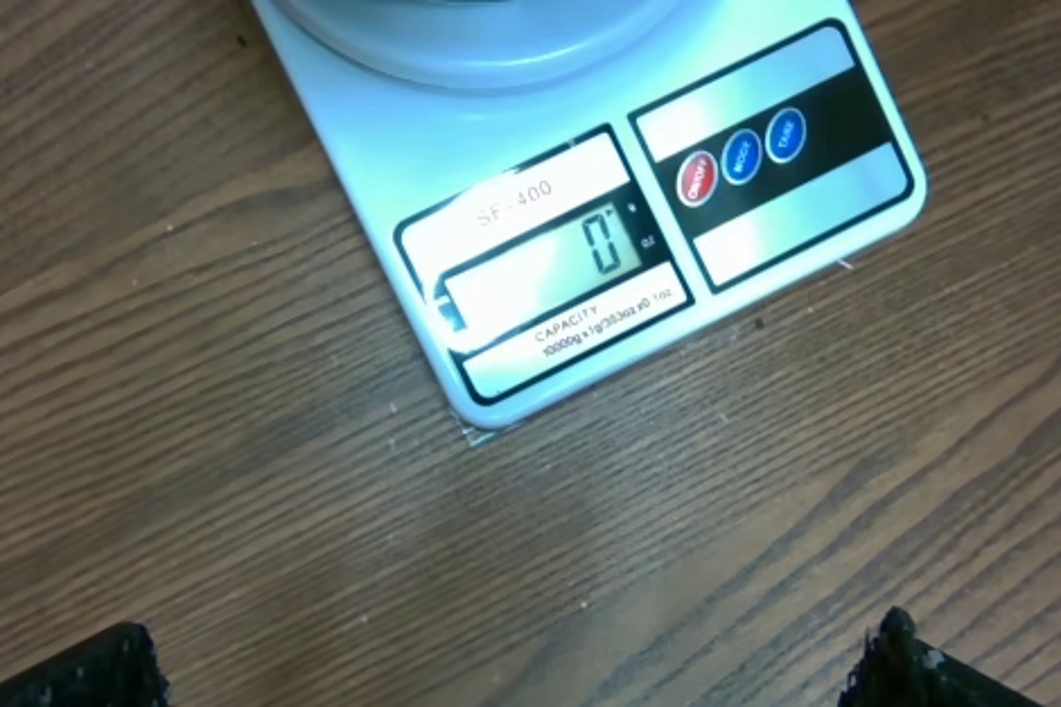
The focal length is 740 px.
What is the real-world size of the display near 490,297 at its longest? No need to be exact.
Answer: 6 centimetres, roughly.
I'm about to grab the display near 490,297. How wide is it? No need to be exact.
Answer: About 2 centimetres, judging by the image.
